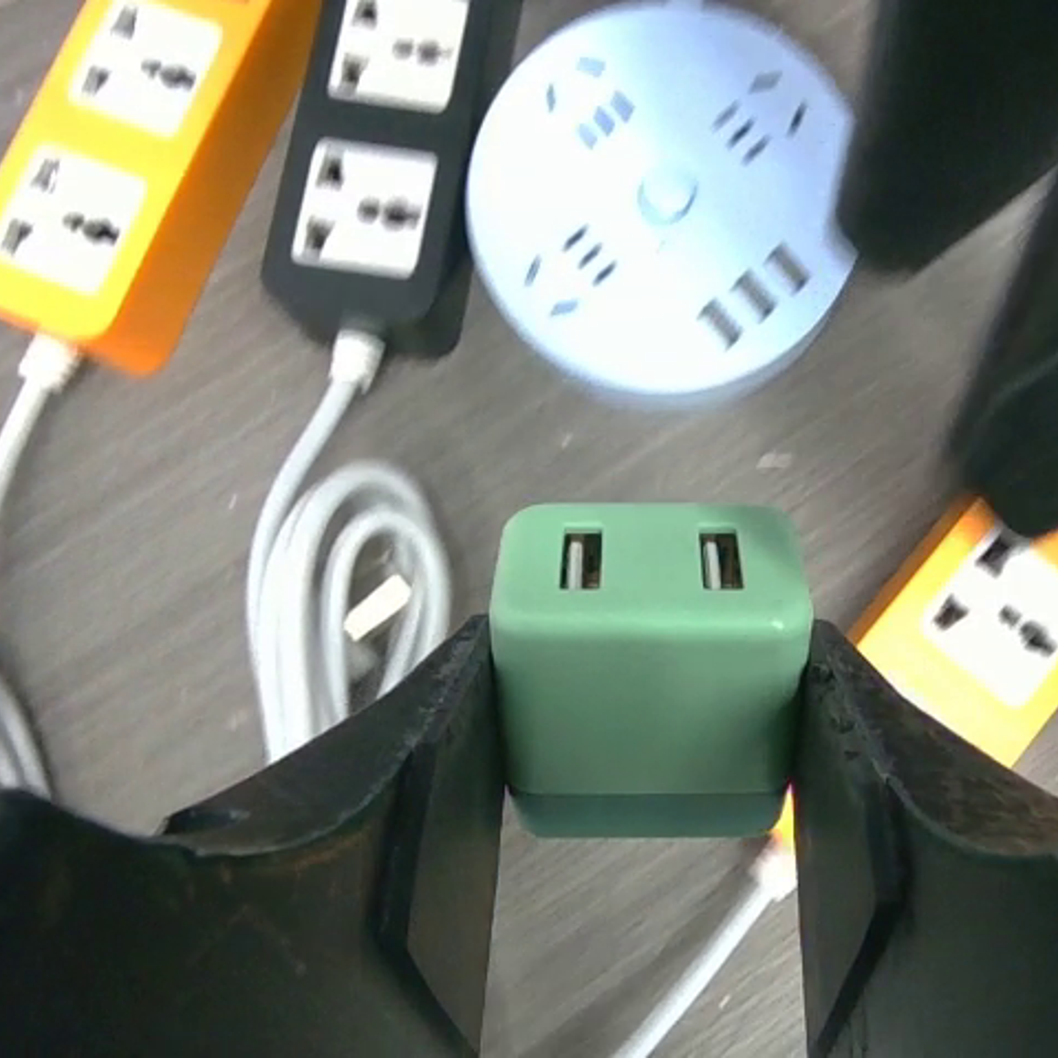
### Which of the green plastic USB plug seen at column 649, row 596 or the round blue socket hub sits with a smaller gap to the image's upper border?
The round blue socket hub.

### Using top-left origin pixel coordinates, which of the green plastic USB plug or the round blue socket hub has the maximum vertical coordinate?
The green plastic USB plug.

